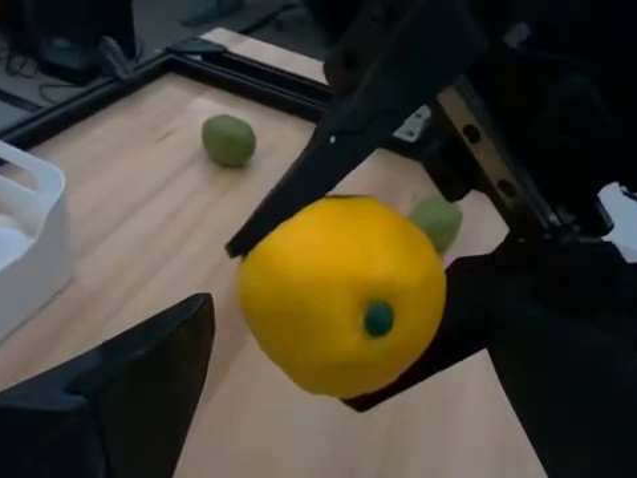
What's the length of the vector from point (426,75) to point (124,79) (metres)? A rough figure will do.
0.47 m
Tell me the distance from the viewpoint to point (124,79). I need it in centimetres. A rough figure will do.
49 cm
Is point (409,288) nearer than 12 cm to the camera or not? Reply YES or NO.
YES
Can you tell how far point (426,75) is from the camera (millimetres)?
107 mm
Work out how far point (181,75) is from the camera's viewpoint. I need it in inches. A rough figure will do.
22 in
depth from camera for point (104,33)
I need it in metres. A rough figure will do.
2.03 m
